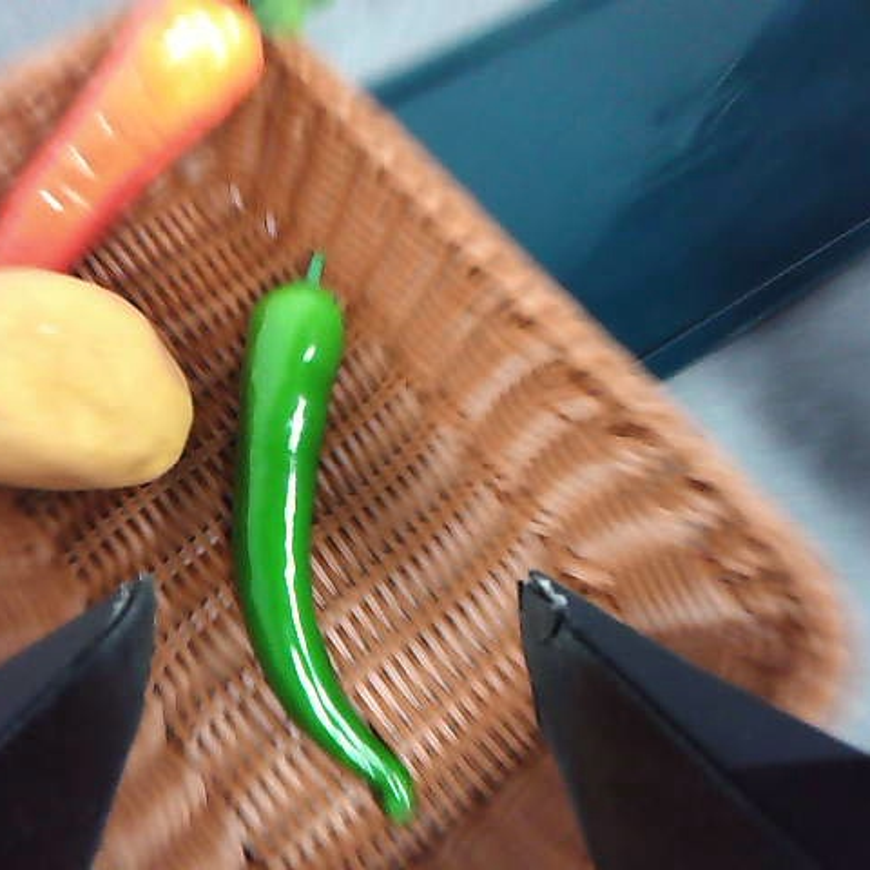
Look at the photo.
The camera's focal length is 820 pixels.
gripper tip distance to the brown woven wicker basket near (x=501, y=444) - 0.14 meters
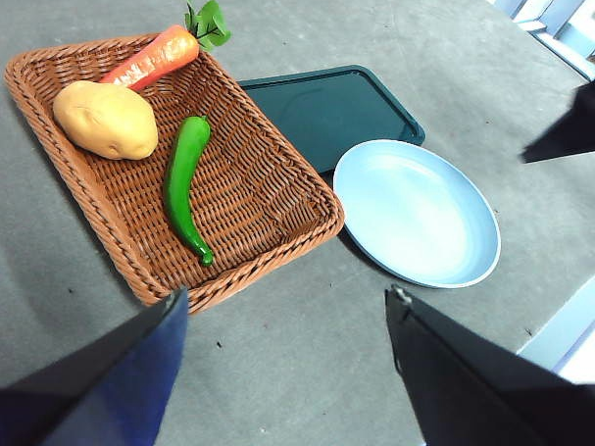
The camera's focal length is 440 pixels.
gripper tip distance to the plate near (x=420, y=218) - 0.41 meters
